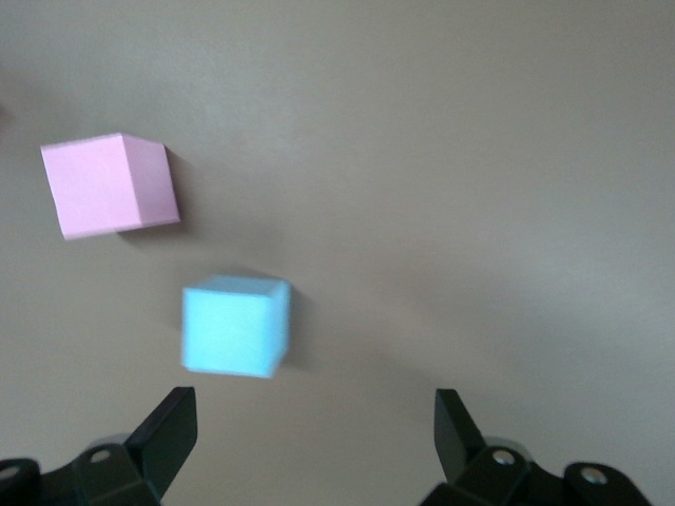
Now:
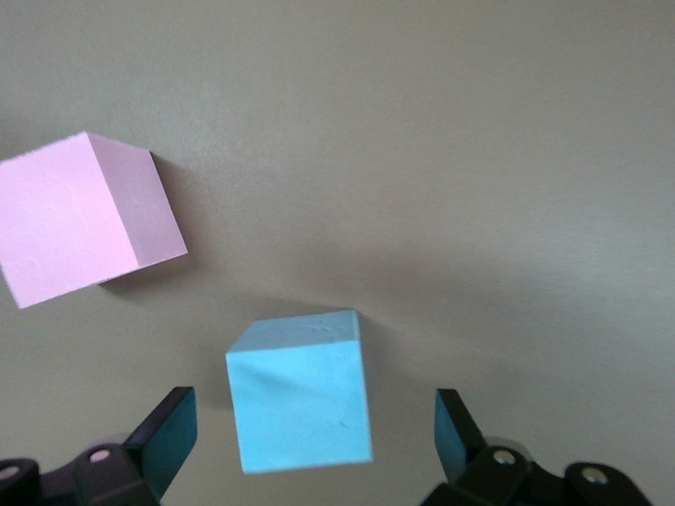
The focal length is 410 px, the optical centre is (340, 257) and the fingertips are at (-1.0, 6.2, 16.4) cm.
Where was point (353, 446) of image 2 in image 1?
[256, 364]
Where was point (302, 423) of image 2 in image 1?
[226, 343]
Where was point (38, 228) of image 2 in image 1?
[83, 189]
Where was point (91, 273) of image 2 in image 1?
[110, 222]
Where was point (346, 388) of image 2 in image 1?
[256, 326]
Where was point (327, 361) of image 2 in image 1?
[247, 306]
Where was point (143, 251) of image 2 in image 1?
[146, 214]
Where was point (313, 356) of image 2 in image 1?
[239, 302]
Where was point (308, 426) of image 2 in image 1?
[229, 346]
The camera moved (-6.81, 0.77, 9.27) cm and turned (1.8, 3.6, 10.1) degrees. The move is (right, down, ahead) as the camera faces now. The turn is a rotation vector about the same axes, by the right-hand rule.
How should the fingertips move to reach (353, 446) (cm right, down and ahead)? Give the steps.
In image 1: (256, 364)
Lens distortion: small
Without the rotation = (256, 364) rotated by (-1.8, -3.6, -10.1) degrees = (250, 395)
Shift in x = 250 - 353 = -103 px
Pixels from centre = 250 - 340 = -90 px
Depth = (focal length × move right - pixels from centre × move ahead) / shift = (410 × (-6.81) - (-90) × 9.27) / (-103) = (-2792.1 - (-834.3)) / (-103) = -1957.8 / (-103) = 19.0 cm
Right of the camera = (x - centre x) × depth / focal length = (353 - 340) × 19.0 / 410 = 0.6 cm
Down from the camera = (y - centre y) × depth / focal length = (446 - 257) × 19.0 / 410 = 8.8 cm
Offset = (right, down, depth) - fingertips = (0.6, 8.8, 19.0) - (-1.0, 6.2, 16.4) = (1.6, 2.6, 2.6) cm
Would closing now pinch that exact spot? no
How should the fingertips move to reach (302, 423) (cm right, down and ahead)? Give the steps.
In image 1: (226, 343)
Lens distortion: small
Without the rotation = (226, 343) rotated by (-1.8, -3.6, -10.1) degrees = (215, 380)
Shift in x = 215 - 302 = -87 px
Pixels from centre = 215 - 340 = -125 px
Depth = (focal length × move right - pixels from centre × move ahead) / shift = (410 × (-6.81) - (-125) × 9.27) / (-87) = (-2792.1 - (-1158.75)) / (-87) = -1633.35 / (-87) = 18.8 cm
Right of the camera = (x - centre x) × depth / focal length = (302 - 340) × 18.8 / 410 = -1.7 cm
Down from the camera = (y - centre y) × depth / focal length = (423 - 257) × 18.8 / 410 = 7.6 cm
Offset = (right, down, depth) - fingertips = (-1.7, 7.6, 18.8) - (-1.0, 6.2, 16.4) = (-0.7, 1.4, 2.4) cm
Would closing now pinch that exact spot? no
